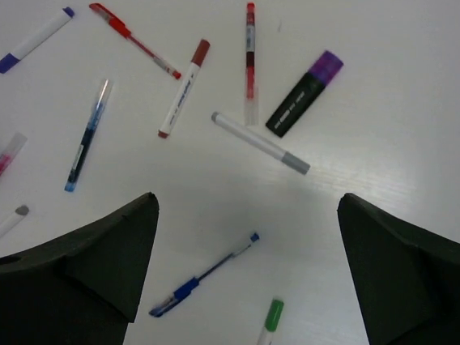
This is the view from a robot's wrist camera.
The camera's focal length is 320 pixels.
the red-capped pen @ <115, 23> ahead of fingertips along the approach axis	289 millimeters
the red-capped pen @ <115, 23> left/right of gripper	left
